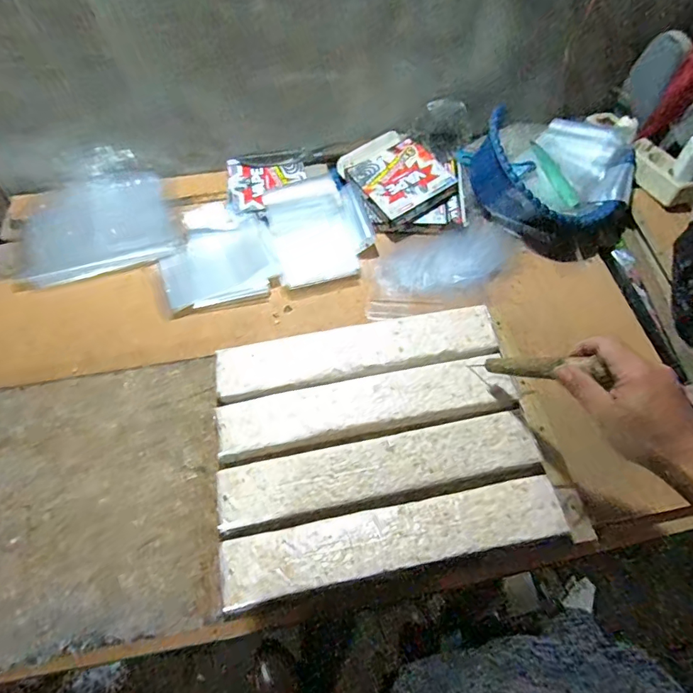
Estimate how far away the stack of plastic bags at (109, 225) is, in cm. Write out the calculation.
Endpoints: (21, 234), (182, 234)
Physical size: about 27.5 cm
Apparent size = 182 - 21 = 161 px
Focal length: about 450 px
Distance = focal length * physical size / apparent size = 450 * 27.5 / 161 = 76.9 cm
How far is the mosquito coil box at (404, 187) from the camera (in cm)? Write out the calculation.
Endpoints: (372, 219), (452, 160)
Physical size: about 17.4 cm
Apparent size = sqrt((452 - 372)^2 + (219 - 160)^2) = 99 px
Distance = focal length * physical size / apparent size = 450 * 17.4 / 99 = 79.1 cm
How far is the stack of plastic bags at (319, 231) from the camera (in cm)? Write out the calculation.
Endpoints: (307, 178), (333, 280)
Physical size: about 17.4 cm
Apparent size = sqrt((333 - 307)^2 + (280 - 178)^2) = 105 px
Distance = focal length * physical size / apparent size = 450 * 17.4 / 105 = 74.6 cm
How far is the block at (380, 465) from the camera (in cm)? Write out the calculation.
Endpoints: (218, 504), (534, 440)
Physical size: about 38.4 cm
Apparent size = sqrt((534 - 218)^2 + (504 - 440)^2) = 322 px
Distance = focal length * physical size / apparent size = 450 * 38.4 / 322 = 53.7 cm
